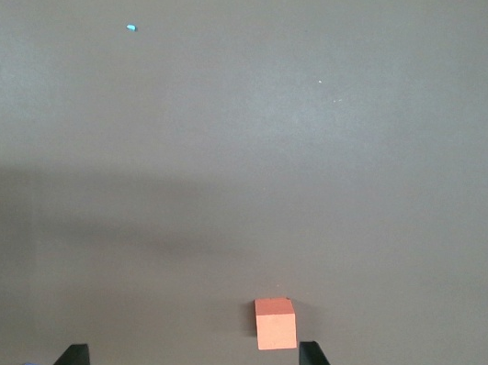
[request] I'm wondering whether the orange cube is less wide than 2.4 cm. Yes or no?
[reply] No.
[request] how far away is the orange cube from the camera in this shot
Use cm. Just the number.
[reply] 55.5
